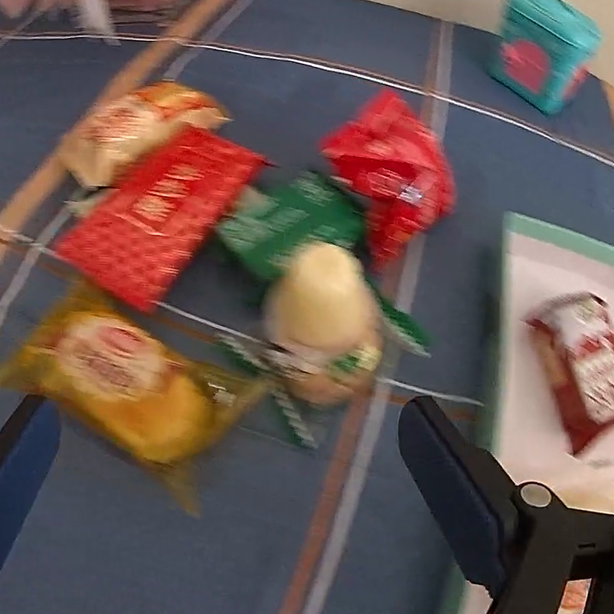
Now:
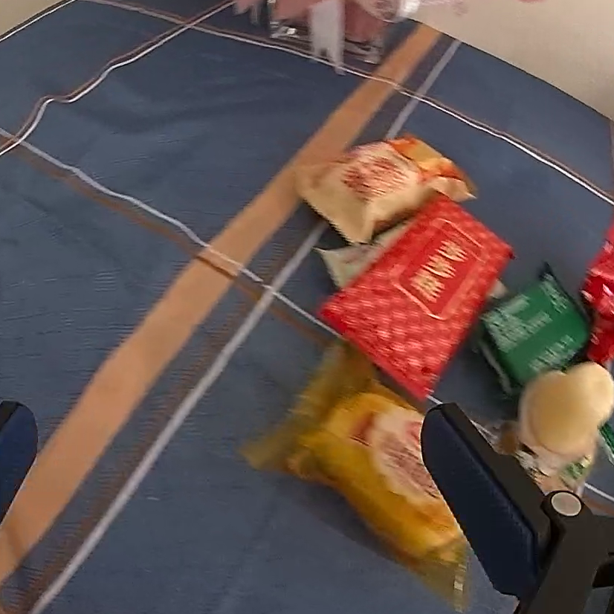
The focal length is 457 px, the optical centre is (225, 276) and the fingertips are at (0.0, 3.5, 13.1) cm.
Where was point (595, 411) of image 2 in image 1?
[335, 292]
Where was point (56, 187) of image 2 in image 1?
out of view
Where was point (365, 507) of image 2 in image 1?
[76, 410]
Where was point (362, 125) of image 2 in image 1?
[134, 84]
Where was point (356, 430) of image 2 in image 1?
[50, 341]
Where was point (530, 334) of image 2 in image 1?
[276, 232]
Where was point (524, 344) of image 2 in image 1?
[266, 243]
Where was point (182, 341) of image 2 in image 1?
out of view
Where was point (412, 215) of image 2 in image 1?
[158, 151]
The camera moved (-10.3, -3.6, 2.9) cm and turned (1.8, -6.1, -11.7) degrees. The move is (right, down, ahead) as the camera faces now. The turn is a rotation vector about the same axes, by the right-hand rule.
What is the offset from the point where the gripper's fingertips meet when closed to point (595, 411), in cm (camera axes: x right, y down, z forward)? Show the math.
Match in image 1: (335, 292)
Lens distortion: too large to triangulate
Depth by eye ~ 13.9 cm
Right of the camera ~ 15.5 cm
Down from the camera ~ 5.7 cm
Offset = (right, down, depth) - fingertips = (15.5, 5.7, 13.9) - (0.0, 3.5, 13.1) = (15.5, 2.2, 0.8) cm
Would the fingertips close on that exact spot? no
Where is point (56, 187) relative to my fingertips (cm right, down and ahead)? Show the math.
Match in image 1: out of view, so can't triangulate
Depth by eye ~ 28.8 cm
Right of the camera ~ -11.3 cm
Down from the camera ~ -5.9 cm
Offset = (right, down, depth) - fingertips = (-11.3, -5.9, 28.8) - (0.0, 3.5, 13.1) = (-11.3, -9.4, 15.7) cm
Would the fingertips close on that exact spot? no
